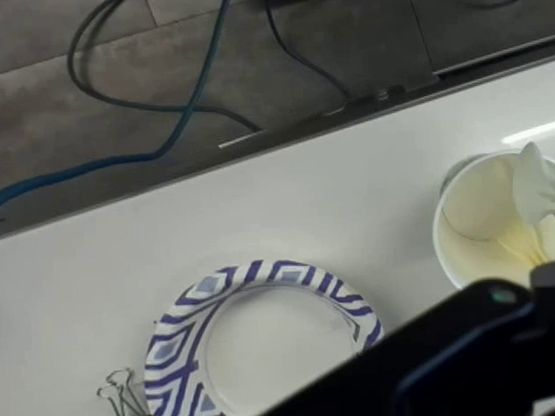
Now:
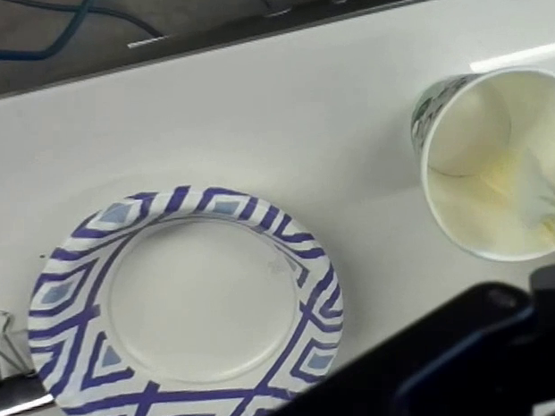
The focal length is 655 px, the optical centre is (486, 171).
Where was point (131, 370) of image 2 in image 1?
[223, 415]
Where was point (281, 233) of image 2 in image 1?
[336, 295]
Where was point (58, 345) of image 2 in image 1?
[167, 393]
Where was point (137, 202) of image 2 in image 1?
[223, 275]
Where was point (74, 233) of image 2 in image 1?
[177, 301]
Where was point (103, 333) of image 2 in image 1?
[201, 383]
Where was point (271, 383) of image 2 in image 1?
out of view
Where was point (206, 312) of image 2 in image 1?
[281, 364]
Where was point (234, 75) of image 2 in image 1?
[296, 168]
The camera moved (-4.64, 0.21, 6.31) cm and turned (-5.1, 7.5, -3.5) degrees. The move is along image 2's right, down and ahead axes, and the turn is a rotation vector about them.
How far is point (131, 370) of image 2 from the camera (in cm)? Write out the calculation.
Same point in image 1: (223, 415)
Lens distortion: small
Without the rotation = (223, 415) rotated by (5.1, -7.5, 3.5) degrees = (113, 344)
Parallax in y = 344 - 370 = -26 px
Pixels from centre = 344 - 171 = 173 px
Depth = (focal length * move down - pixels from centre * move ahead) / parallax = (655 * 0.21 - 173 * 6.31) / (-26) = (137.55 - 1091.63) / (-26) = -954.08 / (-26) = 36.7 cm
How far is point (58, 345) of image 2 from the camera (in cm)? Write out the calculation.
Same point in image 1: (167, 393)
Lens distortion: small
Without the rotation = (167, 393) rotated by (5.1, -7.5, 3.5) degrees = (51, 321)
Parallax in y = 321 - 345 = -24 px
Pixels from centre = 321 - 171 = 150 px
Depth = (focal length * move down - pixels from centre * move ahead) / parallax = (655 * 0.21 - 150 * 6.31) / (-24) = (137.55 - 946.5) / (-24) = -808.95 / (-24) = 33.7 cm
